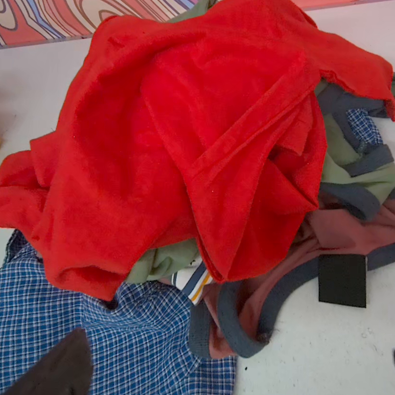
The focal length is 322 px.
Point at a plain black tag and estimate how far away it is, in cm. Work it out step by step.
Position in the image: (342, 280)
Endpoints: (318, 281), (366, 281)
Size in pixels = 366 - 318 = 48 px
Actual size ~ 3.8 cm
Distance = focal length * actual size / size in pixels = 322 * 3.8 / 48 = 25.5 cm
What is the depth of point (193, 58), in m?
0.215
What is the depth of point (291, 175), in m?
0.256
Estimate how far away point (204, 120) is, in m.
0.211
